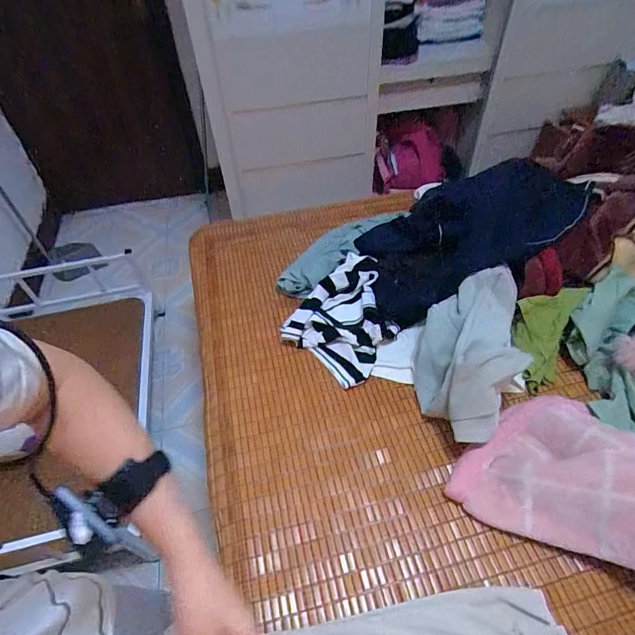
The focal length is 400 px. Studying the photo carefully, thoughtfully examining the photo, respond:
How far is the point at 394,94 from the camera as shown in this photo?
1939 millimetres

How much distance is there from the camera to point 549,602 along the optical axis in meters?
0.655

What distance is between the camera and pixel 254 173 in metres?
2.039

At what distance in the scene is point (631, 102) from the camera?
188.7cm

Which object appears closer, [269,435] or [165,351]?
[269,435]

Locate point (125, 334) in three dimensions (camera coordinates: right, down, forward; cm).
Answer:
(-69.5, 6.2, 143.2)

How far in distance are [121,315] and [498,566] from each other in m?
1.421

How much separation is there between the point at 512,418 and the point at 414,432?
7.95 inches

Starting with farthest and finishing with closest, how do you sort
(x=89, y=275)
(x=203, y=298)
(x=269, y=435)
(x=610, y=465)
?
1. (x=89, y=275)
2. (x=203, y=298)
3. (x=269, y=435)
4. (x=610, y=465)

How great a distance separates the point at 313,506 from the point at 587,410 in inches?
23.09

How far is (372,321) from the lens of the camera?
1018 mm

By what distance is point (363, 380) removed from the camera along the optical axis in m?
0.928

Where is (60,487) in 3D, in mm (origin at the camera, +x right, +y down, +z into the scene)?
(-225, 148, 346)

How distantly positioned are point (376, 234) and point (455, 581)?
86.5cm

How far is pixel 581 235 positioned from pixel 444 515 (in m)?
0.783

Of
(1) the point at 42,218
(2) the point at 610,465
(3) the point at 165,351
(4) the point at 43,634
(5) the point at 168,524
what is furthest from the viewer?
(1) the point at 42,218

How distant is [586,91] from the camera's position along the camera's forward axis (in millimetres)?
2021

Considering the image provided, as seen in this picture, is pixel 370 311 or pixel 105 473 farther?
pixel 370 311

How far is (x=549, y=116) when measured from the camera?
83.41 inches

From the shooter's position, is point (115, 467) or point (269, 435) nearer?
point (115, 467)

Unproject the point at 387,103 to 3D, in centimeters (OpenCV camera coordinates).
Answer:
(34.4, -105.8, 195.8)

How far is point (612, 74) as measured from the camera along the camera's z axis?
1.950 metres

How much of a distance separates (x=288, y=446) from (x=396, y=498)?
0.776 feet
